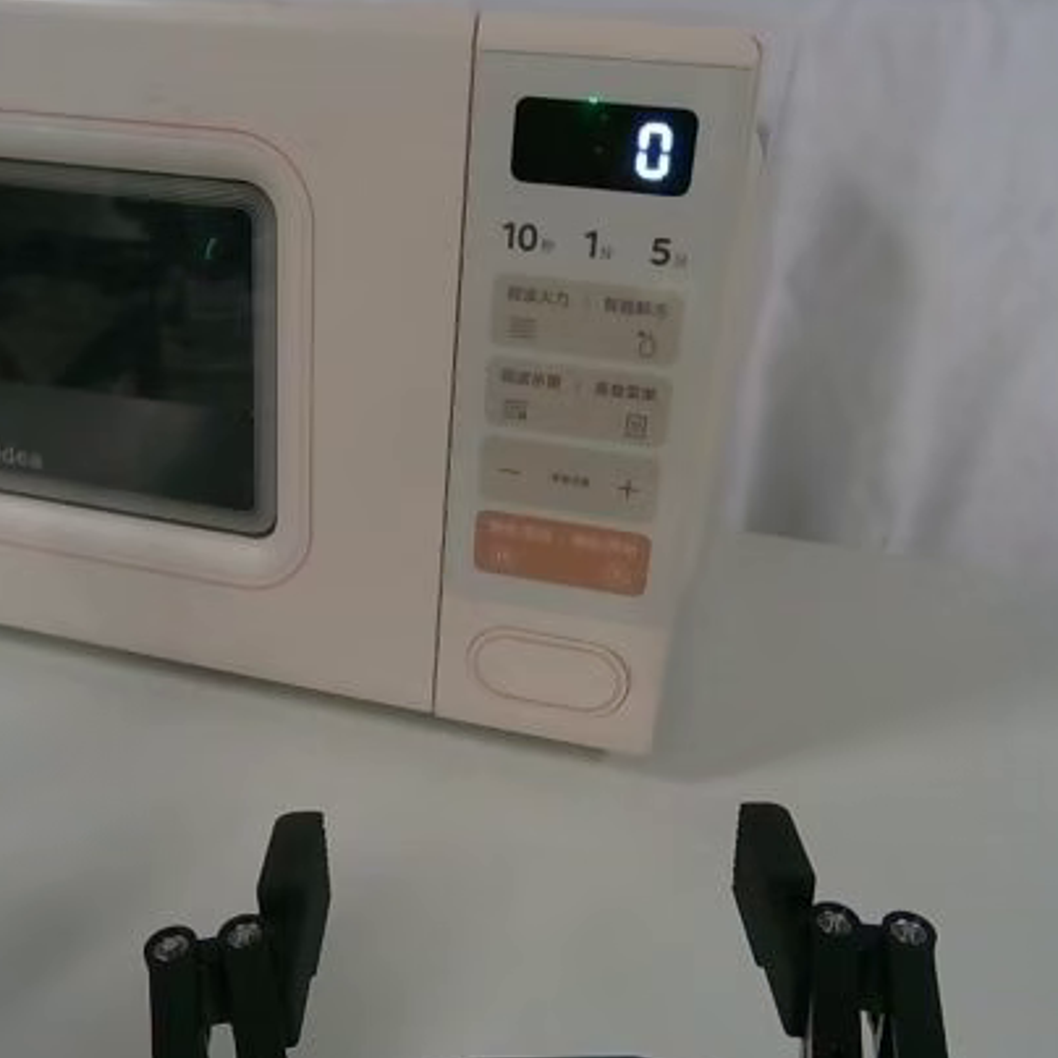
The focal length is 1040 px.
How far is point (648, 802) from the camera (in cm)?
36.8
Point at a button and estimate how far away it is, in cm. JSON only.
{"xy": [522, 666], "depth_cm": 36.4}
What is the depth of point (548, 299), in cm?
31.5
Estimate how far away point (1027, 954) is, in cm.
31.5
